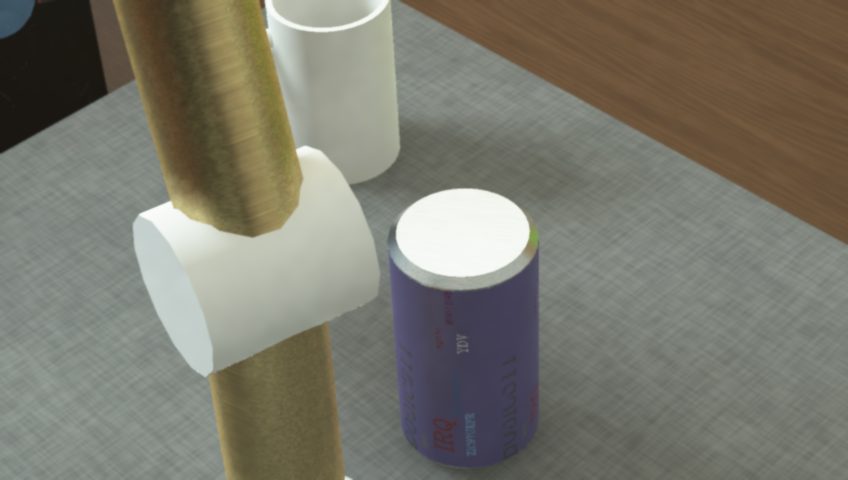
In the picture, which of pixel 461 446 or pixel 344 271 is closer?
pixel 344 271

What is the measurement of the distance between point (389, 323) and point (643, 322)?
0.423 ft

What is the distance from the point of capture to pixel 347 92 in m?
0.97

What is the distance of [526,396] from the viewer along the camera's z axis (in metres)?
0.83

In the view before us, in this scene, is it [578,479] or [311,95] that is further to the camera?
[311,95]

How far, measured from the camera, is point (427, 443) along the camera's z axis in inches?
33.10

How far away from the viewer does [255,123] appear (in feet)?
2.06

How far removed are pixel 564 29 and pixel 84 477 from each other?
170.1 cm

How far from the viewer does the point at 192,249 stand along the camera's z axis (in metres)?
0.63

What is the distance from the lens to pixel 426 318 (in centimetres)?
78.5

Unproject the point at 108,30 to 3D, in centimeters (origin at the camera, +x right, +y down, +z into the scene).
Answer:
(-40.2, -26.7, 231.0)

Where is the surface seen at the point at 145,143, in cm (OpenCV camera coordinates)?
(-16.1, -5.6, 104.5)

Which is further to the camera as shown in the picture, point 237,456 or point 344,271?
point 237,456

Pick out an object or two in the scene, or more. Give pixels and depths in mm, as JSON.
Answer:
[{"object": "can", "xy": [466, 326], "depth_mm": 782}]

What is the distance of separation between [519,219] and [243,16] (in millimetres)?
217

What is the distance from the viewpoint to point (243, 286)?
2.091 feet

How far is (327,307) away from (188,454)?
228 millimetres

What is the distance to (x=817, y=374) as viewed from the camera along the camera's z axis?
88.4cm
